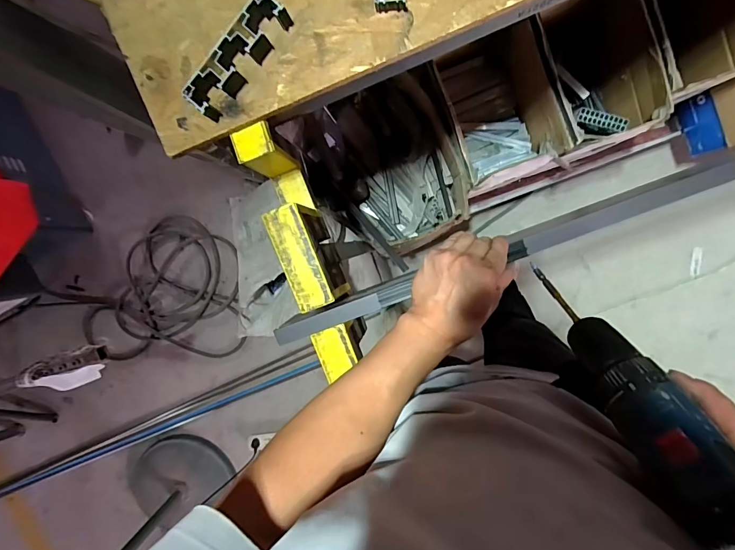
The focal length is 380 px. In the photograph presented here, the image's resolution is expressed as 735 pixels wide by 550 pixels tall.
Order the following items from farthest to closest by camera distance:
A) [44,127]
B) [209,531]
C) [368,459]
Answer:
[44,127] > [368,459] > [209,531]

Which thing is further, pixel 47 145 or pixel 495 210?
pixel 47 145

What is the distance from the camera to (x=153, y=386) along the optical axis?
1516 mm

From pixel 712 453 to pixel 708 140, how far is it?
112.9 centimetres

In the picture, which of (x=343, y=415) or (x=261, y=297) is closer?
(x=343, y=415)

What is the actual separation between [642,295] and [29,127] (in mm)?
2086

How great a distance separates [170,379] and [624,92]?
5.457ft

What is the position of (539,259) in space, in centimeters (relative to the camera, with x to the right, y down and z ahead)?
(59.9, -5.3, 130.5)

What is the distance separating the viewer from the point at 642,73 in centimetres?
78.8

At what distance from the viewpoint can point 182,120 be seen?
44.2cm

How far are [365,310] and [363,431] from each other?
14.8 centimetres

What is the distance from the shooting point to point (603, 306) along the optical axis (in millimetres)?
1266

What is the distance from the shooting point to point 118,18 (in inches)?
17.24

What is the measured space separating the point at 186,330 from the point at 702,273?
180.2cm

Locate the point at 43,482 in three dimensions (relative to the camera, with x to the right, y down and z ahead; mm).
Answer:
(-1384, 888, 1685)

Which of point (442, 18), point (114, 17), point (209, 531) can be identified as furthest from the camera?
point (114, 17)

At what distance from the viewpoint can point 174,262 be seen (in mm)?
1411

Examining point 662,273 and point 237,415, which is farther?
point 237,415

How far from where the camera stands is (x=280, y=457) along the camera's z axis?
31.4cm

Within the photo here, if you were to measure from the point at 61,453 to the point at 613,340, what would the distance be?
2.112m

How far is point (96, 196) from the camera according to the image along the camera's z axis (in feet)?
4.937

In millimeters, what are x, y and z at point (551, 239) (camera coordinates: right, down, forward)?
(208, -40, 424)

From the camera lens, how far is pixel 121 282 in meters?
1.678
